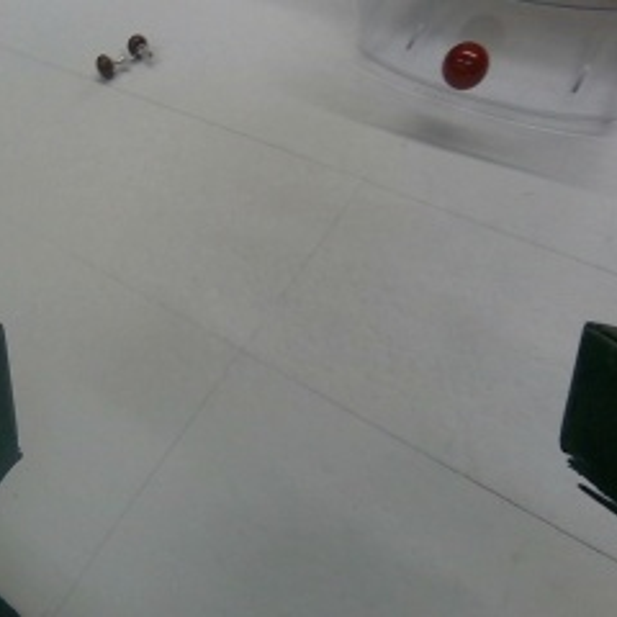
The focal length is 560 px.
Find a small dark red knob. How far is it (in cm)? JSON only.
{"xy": [466, 68], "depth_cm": 21.3}
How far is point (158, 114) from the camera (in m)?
0.276
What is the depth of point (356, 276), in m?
0.213
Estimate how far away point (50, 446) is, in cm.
19.7
